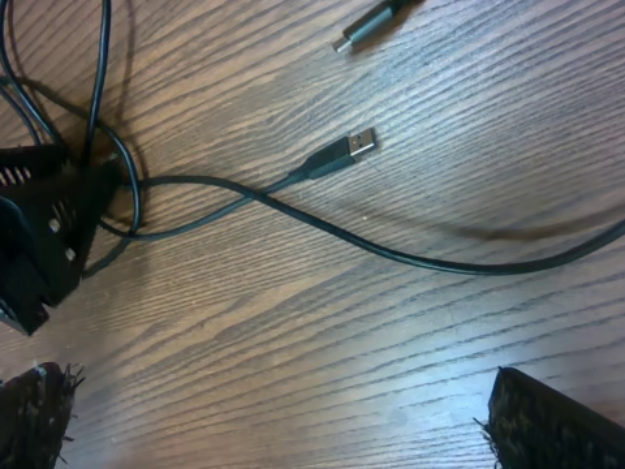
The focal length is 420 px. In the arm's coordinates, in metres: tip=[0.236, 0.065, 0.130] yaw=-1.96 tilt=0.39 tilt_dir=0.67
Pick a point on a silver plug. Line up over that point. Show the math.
Silver plug: pixel (358, 143)
Where the gripper would land: (378, 239)
Error right in the image ≈ -0.013 m
Error up in the image ≈ 0.050 m
Image right, in the arm's axes = (cos(yaw), sin(yaw)) = (cos(-1.96), sin(-1.96)) = (-0.379, -0.925)
Image up, in the arm's axes = (-sin(yaw), cos(yaw)) = (0.925, -0.379)
Move = error right · image right + error up · image up = -0.013 · (-0.379, -0.925) + 0.050 · (0.925, -0.379) = (0.051, -0.007) m
Target = tip + move = (0.236, 0.065) + (0.051, -0.007) = (0.287, 0.058) m
Length of the move = √(0.051² + (-0.007)²) = 0.051 m
Lined up already (within 0.02 m)? 0.051 ≥ 0.02, so no
